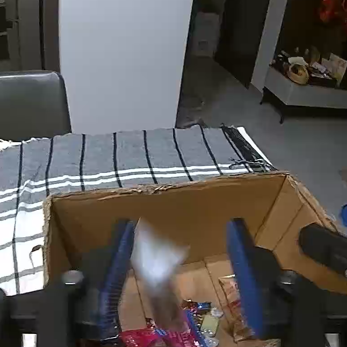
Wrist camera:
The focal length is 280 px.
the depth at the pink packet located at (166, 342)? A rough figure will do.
0.2 m.
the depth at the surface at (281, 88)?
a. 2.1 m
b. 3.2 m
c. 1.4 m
a.
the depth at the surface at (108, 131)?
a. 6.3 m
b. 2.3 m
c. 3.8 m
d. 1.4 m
d.
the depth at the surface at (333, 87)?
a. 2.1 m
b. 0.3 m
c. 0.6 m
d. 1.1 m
a.
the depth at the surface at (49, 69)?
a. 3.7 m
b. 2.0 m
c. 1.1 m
c.
